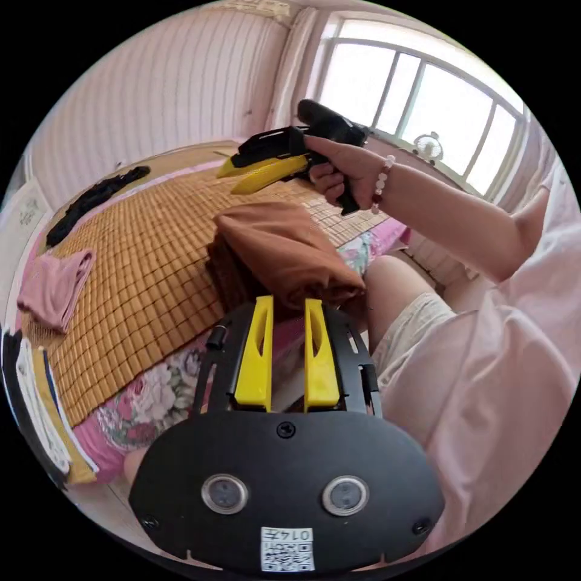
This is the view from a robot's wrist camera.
The additional distance from the camera to the surface at (179, 261), beyond the surface at (184, 397), is 13 cm.
The surface at (330, 235) is at a depth of 51 cm.
Looking through the camera, the surface at (167, 241) is about 38 cm away.
The z-distance from the camera to the surface at (432, 267) is 145 cm.
The surface at (303, 202) is at a depth of 61 cm.
Along the camera's viewing axis, the surface at (222, 280) is 33 cm out.
